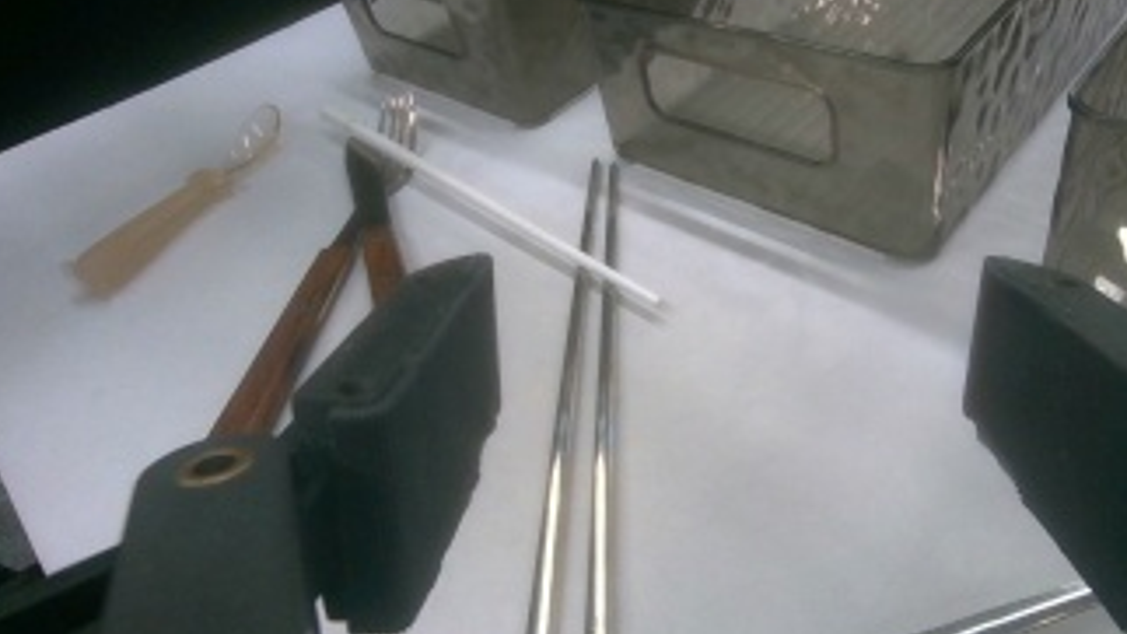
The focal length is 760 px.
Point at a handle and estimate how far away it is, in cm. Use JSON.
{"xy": [131, 243], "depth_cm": 33.2}
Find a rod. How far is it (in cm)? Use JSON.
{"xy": [558, 471], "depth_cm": 22.1}
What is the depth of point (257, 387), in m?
0.253
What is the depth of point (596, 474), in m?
0.219
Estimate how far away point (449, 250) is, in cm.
31.0
